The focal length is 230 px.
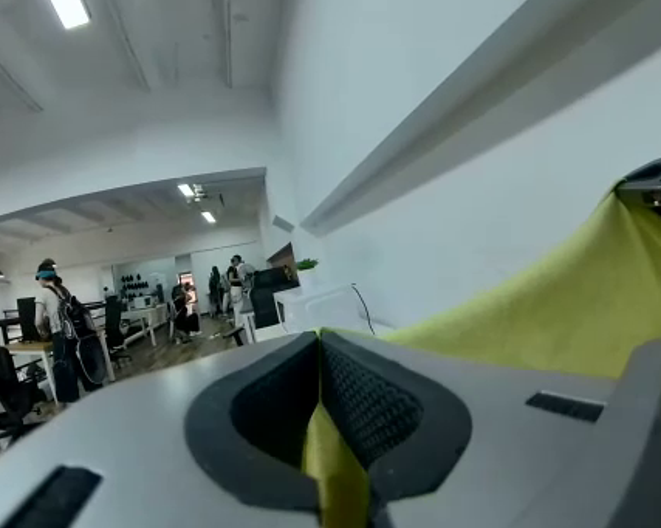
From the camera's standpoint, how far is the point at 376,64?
0.574 metres

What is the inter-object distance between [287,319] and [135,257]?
16.700 ft

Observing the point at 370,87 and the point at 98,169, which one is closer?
the point at 370,87

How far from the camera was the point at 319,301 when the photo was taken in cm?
100.9

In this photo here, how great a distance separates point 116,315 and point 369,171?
4470 millimetres

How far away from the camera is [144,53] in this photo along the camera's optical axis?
116.9cm

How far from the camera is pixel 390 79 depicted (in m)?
0.548

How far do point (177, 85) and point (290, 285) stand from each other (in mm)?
2456

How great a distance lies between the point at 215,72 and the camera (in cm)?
180.0

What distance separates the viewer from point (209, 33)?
4.244ft

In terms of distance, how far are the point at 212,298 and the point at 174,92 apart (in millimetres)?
3985

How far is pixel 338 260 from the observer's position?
175.9 cm

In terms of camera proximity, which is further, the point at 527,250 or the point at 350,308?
the point at 350,308

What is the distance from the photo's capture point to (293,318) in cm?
97.7

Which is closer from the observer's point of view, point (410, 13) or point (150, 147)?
point (410, 13)

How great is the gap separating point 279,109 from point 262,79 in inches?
21.36

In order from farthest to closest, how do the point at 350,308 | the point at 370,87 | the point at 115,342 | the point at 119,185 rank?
the point at 115,342
the point at 119,185
the point at 350,308
the point at 370,87

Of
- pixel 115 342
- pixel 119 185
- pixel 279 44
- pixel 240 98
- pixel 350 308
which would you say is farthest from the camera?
pixel 115 342

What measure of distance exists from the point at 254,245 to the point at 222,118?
11.015 feet

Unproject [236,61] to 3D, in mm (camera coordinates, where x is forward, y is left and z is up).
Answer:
(1567, 876, 1867)

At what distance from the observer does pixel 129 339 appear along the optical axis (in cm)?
394.3

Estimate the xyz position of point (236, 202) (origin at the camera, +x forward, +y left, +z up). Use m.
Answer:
(4.900, 2.143, 1.364)

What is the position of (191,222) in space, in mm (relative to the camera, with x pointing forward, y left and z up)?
(4652, 3111, 853)
